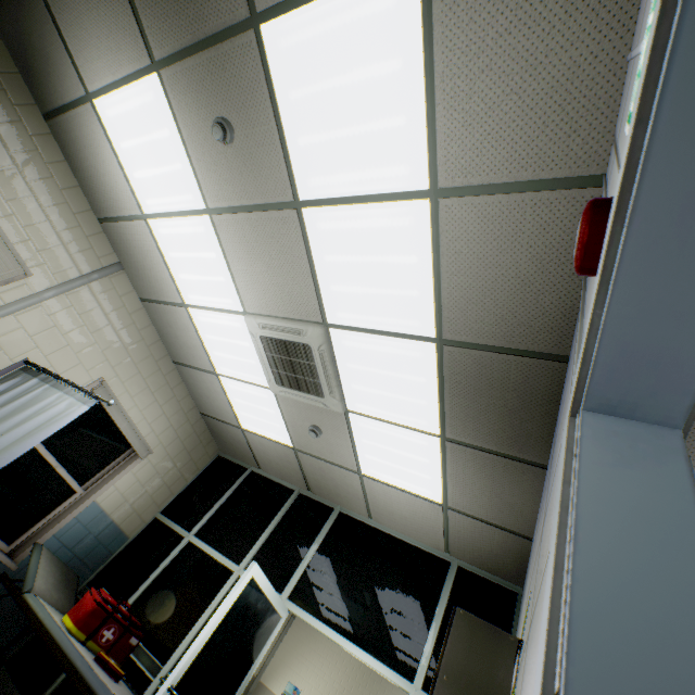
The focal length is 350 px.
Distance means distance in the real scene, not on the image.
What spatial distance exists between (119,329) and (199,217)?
2236mm

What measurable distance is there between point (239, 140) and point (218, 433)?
4.50 m

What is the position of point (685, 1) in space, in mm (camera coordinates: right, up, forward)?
(490, 501, 503)

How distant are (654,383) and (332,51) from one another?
2137mm

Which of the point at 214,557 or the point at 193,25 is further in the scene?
the point at 214,557

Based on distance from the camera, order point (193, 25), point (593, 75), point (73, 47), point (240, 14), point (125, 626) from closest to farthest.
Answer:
point (593, 75)
point (240, 14)
point (193, 25)
point (73, 47)
point (125, 626)

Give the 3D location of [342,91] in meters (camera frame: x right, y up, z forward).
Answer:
(-0.03, 1.44, 1.95)

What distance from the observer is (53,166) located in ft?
11.9

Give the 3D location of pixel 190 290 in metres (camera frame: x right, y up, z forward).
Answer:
(-1.73, 0.63, 3.82)

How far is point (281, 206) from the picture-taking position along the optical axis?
2605mm

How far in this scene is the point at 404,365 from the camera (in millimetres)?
2814

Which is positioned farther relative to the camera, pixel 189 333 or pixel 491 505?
pixel 189 333

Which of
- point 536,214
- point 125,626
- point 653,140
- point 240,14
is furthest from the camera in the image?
point 125,626

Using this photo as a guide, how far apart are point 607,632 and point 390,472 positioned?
131 inches

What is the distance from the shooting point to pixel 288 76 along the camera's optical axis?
2.06m

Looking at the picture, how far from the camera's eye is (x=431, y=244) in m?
2.18

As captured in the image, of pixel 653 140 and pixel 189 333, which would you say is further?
pixel 189 333

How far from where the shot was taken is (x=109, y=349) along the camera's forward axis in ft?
14.2

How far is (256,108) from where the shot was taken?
7.44 ft

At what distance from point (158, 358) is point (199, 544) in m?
2.59

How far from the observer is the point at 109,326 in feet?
14.1

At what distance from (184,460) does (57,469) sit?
1.65 meters

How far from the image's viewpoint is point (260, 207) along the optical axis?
2.72 m
